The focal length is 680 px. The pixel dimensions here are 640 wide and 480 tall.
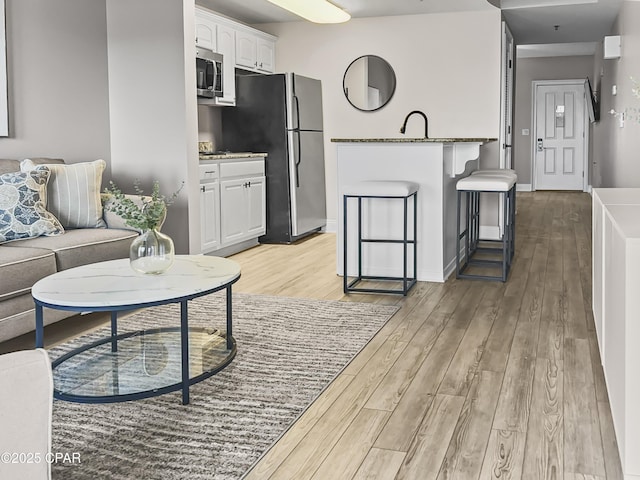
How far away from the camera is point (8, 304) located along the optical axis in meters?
3.19

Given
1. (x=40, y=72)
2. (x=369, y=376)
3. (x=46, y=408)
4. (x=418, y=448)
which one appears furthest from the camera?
(x=40, y=72)

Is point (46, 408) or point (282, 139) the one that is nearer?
point (46, 408)

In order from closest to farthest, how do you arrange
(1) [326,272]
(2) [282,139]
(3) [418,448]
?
(3) [418,448], (1) [326,272], (2) [282,139]

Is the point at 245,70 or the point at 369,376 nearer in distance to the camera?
the point at 369,376

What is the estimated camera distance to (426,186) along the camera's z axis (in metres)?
4.82

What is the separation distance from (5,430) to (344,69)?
659 centimetres

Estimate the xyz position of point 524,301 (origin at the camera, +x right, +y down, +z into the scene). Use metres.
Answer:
(1.30, 0.39, 4.32)

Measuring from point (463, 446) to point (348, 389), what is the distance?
0.66 m

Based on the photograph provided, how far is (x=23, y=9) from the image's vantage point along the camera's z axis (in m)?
4.29

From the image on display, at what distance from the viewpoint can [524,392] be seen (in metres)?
2.76

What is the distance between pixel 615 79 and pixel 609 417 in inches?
236

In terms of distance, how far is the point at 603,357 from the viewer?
9.01 feet

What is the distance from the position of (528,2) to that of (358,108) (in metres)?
2.02

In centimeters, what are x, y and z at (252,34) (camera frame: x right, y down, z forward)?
(-69, -210, 696)

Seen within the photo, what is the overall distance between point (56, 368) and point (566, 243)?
5139mm

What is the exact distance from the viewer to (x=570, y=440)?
2.30m

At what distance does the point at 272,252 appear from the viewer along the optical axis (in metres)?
6.32

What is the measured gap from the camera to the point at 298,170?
6758 mm

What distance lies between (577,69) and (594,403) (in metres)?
11.5

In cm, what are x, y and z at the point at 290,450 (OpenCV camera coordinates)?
(-10, 70, 225)

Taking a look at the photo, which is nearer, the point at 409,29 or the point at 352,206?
the point at 352,206

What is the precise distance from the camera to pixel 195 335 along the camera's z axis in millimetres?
3428
